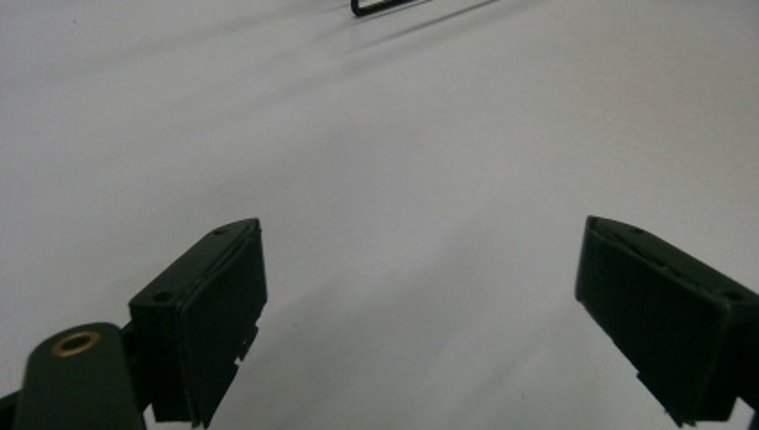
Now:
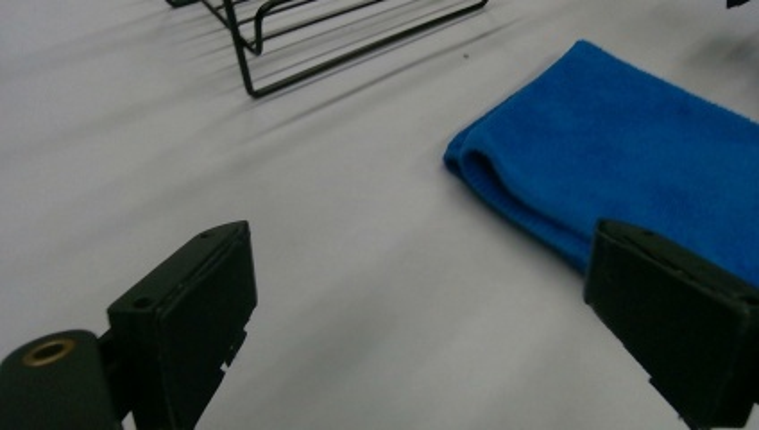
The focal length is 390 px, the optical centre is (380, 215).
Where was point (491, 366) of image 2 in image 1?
hidden
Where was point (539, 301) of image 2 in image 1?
[659, 197]
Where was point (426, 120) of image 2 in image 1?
[524, 43]
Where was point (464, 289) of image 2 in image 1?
[584, 182]
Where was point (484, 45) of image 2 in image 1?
out of view
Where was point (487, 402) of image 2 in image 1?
hidden
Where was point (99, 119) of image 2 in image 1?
[214, 26]
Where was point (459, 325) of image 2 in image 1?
[583, 211]
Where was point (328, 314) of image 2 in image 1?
[456, 194]
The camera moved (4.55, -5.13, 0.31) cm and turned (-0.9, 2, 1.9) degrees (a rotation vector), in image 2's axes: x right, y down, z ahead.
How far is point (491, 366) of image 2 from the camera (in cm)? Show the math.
In image 1: hidden, so can't triangulate
Depth: about 15.0 cm
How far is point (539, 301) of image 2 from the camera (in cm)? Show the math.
In image 1: (659, 197)
Lens distortion: small
Corrected for the turn = (659, 197) rotated by (0.9, -2, -1.9) degrees = (638, 183)
Disparity in y = 183 - 301 = -118 px
Pixels from centre = 183 - 215 = -32 px
Depth = (focal length * move down - pixels from centre * move ahead) / disparity = (390 * (-5.13) - (-32) * 0.31) / (-118) = (-2000.7 - (-9.92)) / (-118) = -1990.78 / (-118) = 16.9 cm
